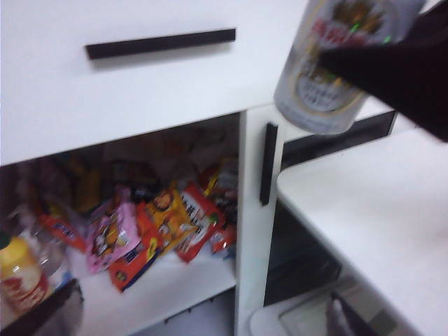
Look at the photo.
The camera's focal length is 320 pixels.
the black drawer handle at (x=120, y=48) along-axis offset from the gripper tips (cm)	23.9
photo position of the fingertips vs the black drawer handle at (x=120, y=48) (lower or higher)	lower
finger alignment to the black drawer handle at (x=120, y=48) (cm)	left by 9.1, up by 3.5
